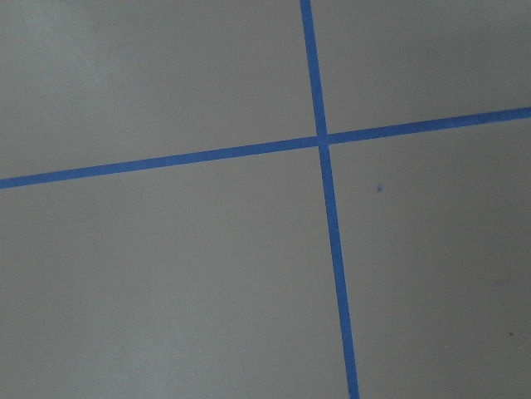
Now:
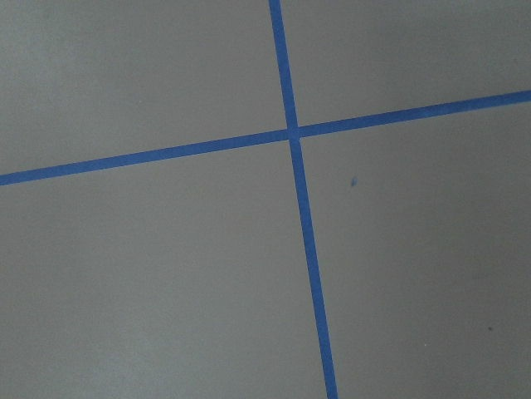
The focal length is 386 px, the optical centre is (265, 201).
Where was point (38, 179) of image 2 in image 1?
[84, 177]
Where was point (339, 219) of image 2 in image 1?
[365, 223]
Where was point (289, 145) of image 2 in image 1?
[318, 151]
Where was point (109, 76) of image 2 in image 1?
[151, 83]
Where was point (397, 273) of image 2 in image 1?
[420, 277]
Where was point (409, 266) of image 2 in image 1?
[432, 270]
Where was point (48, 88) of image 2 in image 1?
[96, 94]
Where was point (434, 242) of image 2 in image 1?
[457, 248]
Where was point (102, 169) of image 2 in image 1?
[143, 170]
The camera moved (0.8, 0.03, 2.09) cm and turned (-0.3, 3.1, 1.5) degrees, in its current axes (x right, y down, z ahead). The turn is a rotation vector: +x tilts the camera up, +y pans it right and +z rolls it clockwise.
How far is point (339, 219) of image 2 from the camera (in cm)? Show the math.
Same point in image 1: (365, 223)
Lens distortion: small
Corrected for the turn = (365, 223) rotated by (0.3, -3.1, -1.5) degrees = (343, 218)
Disparity in x = 343 − 339 = 4 px, too small to triangulate
Depth by eye ≈ 36.0 cm
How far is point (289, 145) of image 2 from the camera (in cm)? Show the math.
Same point in image 1: (318, 151)
Lens distortion: small
Corrected for the turn = (318, 151) rotated by (0.3, -3.1, -1.5) degrees = (296, 148)
Disparity in x = 296 − 289 = 7 px, too small to triangulate
Depth by eye ≈ 35.9 cm
